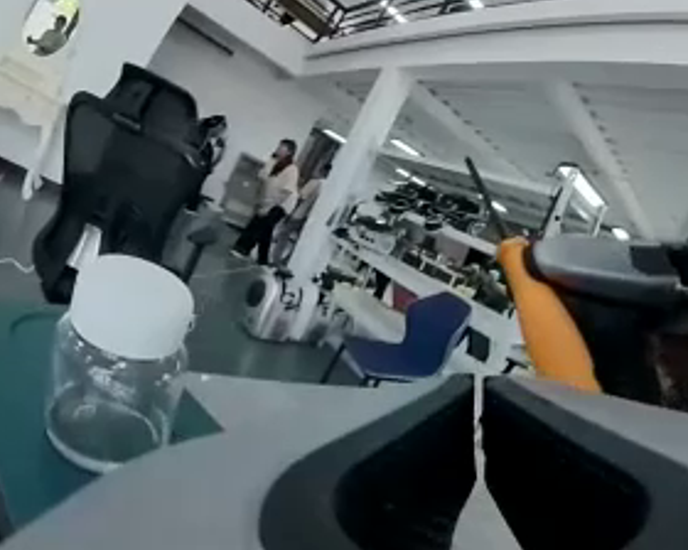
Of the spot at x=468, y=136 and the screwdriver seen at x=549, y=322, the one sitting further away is the spot at x=468, y=136.
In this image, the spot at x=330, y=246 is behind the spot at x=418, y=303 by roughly 131 cm.
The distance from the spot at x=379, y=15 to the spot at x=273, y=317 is 385 cm.
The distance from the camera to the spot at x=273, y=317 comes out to 254 cm.
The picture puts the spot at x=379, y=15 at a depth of 400 cm.
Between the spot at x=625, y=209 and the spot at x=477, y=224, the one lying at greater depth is the spot at x=625, y=209.
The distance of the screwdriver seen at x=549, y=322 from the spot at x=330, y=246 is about 326 cm.
